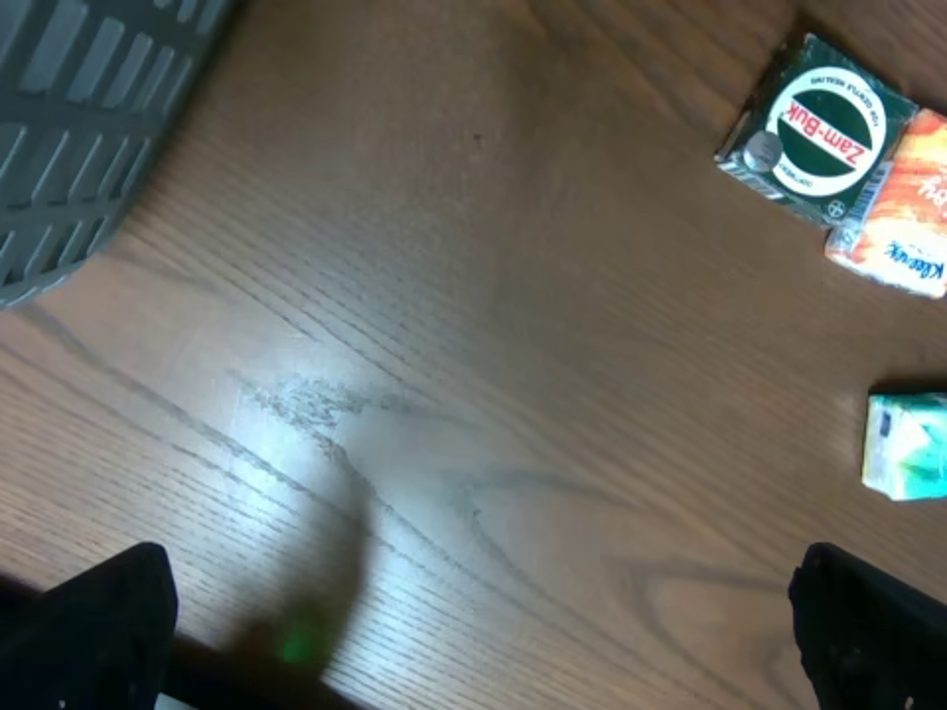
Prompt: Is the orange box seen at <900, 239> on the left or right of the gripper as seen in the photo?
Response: Right

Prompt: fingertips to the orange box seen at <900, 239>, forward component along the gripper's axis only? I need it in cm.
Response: 21.9 cm

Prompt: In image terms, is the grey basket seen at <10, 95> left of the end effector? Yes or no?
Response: Yes

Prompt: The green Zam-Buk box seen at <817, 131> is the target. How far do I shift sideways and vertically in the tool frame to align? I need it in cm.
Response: Right 15.4 cm, up 3.7 cm

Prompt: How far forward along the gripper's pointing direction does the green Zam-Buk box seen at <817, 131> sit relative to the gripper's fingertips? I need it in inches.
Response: 9.2 in

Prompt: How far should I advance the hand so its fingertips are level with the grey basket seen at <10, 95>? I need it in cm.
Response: 10.6 cm

